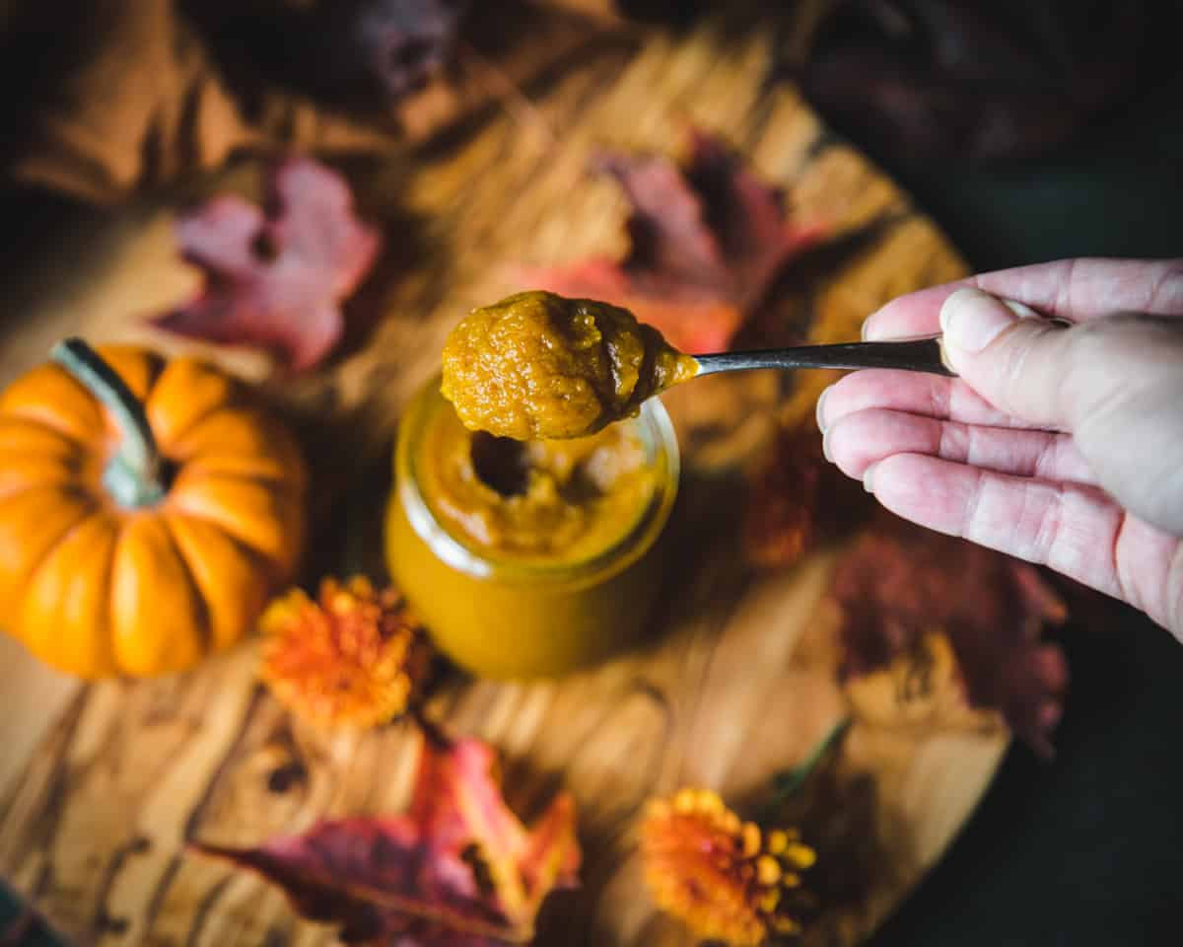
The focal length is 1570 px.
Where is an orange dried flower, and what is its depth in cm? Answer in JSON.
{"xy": [343, 652], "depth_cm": 39.0}
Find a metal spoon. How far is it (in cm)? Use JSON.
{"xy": [835, 356], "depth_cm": 34.2}
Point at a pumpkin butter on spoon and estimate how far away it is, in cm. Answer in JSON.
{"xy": [555, 367], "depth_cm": 32.8}
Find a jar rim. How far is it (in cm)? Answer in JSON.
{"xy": [520, 567], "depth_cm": 35.1}
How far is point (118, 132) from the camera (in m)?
0.437
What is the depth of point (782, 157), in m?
0.470
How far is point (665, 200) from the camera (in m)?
0.444
